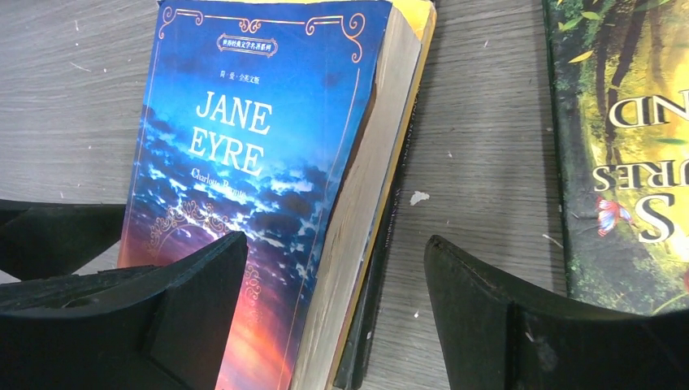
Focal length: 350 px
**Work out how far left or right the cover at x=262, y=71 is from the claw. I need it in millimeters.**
31 millimeters to the left

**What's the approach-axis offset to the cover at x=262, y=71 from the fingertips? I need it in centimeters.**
6.1 centimeters

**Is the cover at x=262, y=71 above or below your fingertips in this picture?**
above

